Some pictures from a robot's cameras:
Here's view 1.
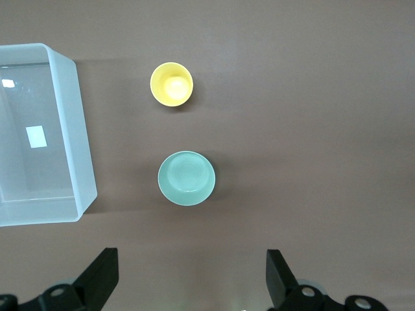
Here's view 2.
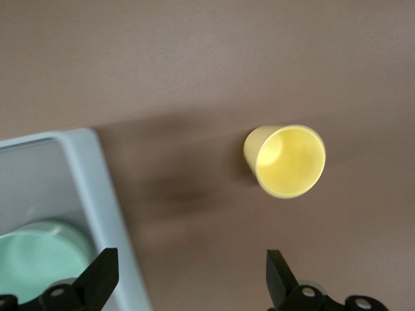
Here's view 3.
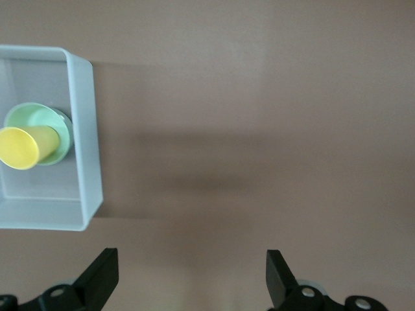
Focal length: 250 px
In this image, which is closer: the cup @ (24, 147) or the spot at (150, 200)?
the cup @ (24, 147)
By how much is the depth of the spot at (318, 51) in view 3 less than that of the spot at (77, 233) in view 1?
0.118 m
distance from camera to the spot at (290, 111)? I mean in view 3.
0.515 m
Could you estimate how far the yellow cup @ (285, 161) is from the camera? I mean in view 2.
0.332 m
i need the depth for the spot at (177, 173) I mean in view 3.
0.552 m
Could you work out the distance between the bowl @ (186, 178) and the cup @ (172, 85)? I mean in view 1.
0.207 m
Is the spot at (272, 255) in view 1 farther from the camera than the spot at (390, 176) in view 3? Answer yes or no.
no
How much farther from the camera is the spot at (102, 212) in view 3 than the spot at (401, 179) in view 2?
0.191 m
